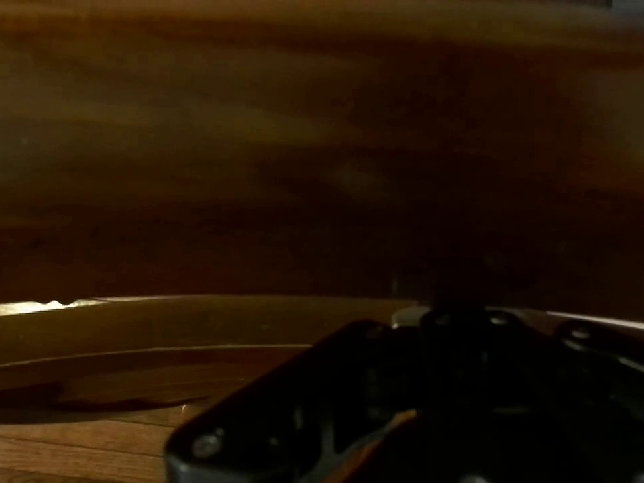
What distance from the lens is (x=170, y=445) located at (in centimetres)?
8.5

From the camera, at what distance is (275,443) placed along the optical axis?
88 mm

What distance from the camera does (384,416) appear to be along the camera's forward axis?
0.122 m

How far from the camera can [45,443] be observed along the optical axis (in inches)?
39.75

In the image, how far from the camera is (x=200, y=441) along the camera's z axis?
0.087 m

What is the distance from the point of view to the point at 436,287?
5.62 inches

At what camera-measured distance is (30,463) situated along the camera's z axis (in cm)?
100.5
